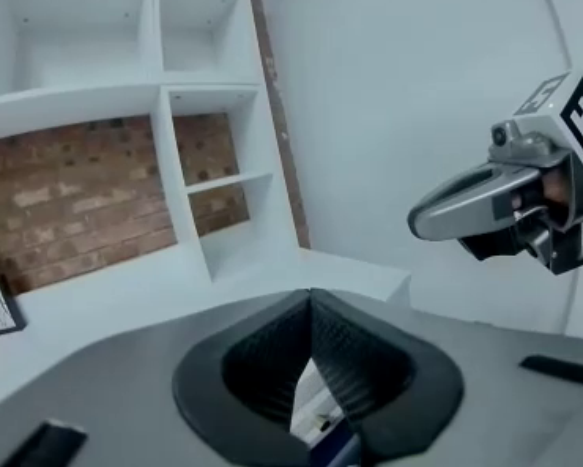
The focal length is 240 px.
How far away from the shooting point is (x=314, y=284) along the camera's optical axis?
0.537 metres

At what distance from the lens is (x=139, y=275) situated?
0.677 m

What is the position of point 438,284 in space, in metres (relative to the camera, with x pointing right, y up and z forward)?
(0.498, -0.196, 0.748)

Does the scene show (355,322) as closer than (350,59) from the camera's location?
Yes

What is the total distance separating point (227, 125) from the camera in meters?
0.864

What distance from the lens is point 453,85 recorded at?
0.474 metres

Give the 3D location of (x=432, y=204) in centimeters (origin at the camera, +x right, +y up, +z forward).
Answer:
(11.5, 2.0, 17.6)

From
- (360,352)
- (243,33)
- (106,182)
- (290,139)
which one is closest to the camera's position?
(360,352)

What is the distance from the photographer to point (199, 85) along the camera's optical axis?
486 millimetres

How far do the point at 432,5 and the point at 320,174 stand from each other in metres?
0.750

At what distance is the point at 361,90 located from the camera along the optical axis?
692 mm

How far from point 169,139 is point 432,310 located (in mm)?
990

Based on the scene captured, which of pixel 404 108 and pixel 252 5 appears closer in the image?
pixel 404 108

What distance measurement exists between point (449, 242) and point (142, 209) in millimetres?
1006

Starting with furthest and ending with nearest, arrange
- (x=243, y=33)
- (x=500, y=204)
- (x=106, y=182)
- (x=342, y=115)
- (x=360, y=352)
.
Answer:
(x=342, y=115) → (x=106, y=182) → (x=243, y=33) → (x=500, y=204) → (x=360, y=352)

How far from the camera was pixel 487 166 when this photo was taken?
0.578 feet

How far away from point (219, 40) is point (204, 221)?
2.205 ft

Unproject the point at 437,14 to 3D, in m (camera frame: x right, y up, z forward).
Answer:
(0.404, 0.575, 0.401)

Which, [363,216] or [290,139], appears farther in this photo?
[290,139]

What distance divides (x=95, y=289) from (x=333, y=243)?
3.009ft

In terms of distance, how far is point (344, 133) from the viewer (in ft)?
2.700

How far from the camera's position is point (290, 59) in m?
0.867

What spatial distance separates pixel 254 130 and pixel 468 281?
0.837m
